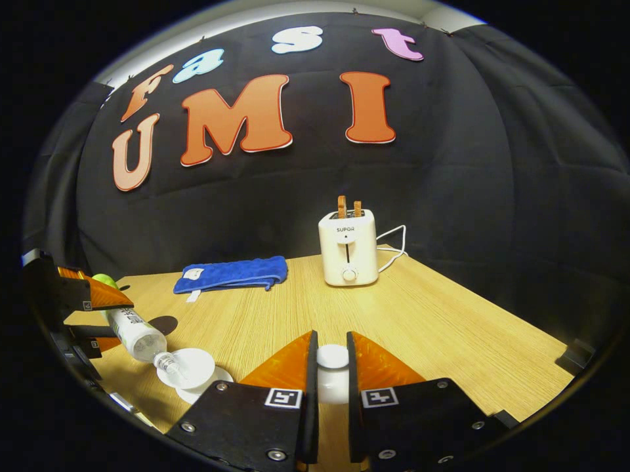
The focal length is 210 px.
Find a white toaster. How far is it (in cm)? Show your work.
Pixel: (346, 233)
Edge pixels: (321, 250), (375, 246)
Size in pixels = sqrt((375 - 321)^2 + (250 - 246)^2) = 54 px
True size: about 11.8 cm
Depth = focal length * true size / size in pixels = 210 * 11.8 / 54 = 45.9 cm
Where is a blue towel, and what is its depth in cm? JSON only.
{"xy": [262, 273], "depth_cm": 54.3}
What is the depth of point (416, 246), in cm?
73.9
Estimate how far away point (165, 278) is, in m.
0.594
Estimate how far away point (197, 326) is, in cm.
31.7
